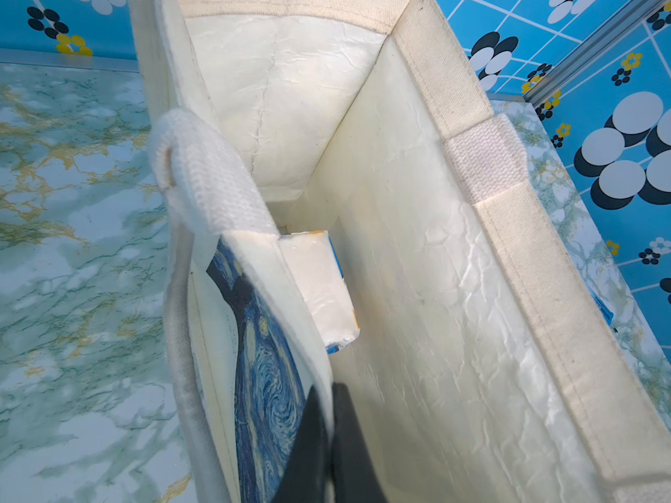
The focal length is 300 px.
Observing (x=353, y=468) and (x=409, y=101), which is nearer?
(x=353, y=468)

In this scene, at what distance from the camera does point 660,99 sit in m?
0.603

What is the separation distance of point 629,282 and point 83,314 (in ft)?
3.230

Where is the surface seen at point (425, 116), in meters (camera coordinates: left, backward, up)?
(-0.055, -0.184, 0.079)

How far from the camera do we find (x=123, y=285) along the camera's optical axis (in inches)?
12.06

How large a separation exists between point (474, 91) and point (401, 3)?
0.064 meters

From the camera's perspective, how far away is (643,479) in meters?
0.143

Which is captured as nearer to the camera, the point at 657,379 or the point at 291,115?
the point at 291,115

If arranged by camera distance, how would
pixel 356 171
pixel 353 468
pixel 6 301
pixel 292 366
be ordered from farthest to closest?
pixel 6 301 → pixel 356 171 → pixel 292 366 → pixel 353 468

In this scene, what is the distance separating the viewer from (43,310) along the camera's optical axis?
0.276 meters

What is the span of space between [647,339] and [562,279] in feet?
2.267

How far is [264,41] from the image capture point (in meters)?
0.156

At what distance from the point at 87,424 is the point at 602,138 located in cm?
100.9

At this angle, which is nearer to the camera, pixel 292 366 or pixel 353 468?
pixel 353 468

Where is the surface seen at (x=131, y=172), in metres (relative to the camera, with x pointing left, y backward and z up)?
(0.244, -0.341, 0.089)

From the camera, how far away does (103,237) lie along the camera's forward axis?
1.022 ft

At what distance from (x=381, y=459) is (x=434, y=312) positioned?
135 millimetres

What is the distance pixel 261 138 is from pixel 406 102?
10.7 cm

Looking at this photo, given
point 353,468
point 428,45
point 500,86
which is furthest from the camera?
point 500,86

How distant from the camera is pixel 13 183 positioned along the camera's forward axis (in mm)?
293

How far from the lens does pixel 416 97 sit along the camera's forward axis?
0.605ft

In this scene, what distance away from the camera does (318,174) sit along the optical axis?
0.936 ft

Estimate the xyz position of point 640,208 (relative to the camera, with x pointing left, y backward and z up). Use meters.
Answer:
(-0.645, -0.659, 0.088)
